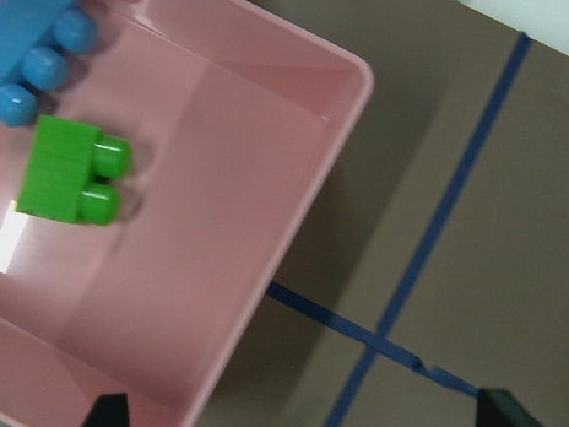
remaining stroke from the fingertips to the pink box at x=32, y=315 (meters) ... 0.21
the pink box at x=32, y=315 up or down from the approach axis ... down
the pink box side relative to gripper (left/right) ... left
